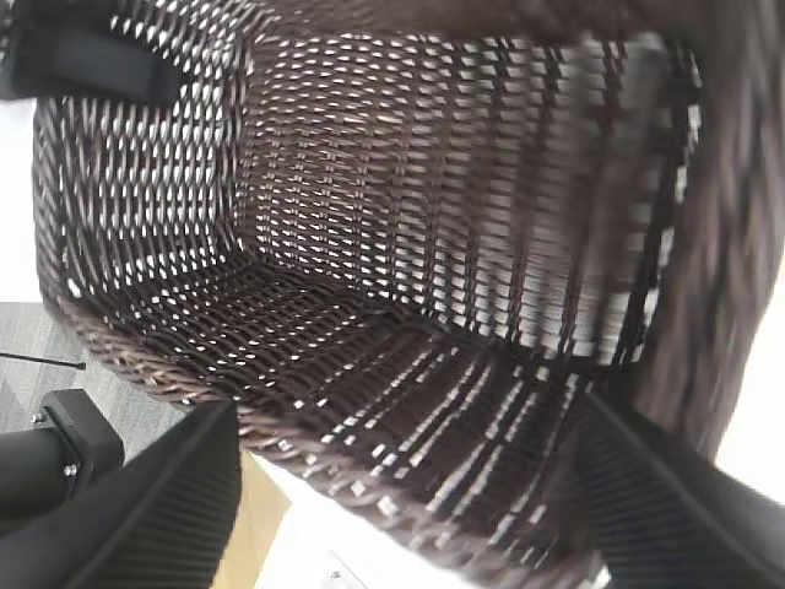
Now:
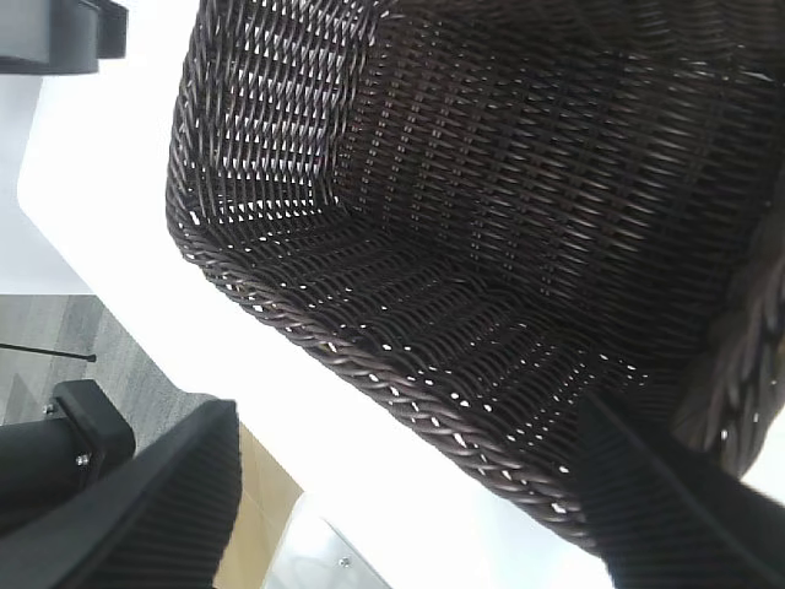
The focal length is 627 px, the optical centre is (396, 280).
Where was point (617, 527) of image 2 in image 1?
on the gripper
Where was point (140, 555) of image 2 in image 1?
on the gripper
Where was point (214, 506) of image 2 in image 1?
on the gripper
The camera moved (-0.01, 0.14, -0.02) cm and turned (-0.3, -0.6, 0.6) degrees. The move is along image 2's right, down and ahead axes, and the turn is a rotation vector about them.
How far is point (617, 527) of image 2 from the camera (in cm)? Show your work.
Match in image 1: it moves with the camera, so can't triangulate
Depth ~ 10.4 cm
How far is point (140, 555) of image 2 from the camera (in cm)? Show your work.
Match in image 1: it moves with the camera, so can't triangulate
Depth ~ 7.9 cm
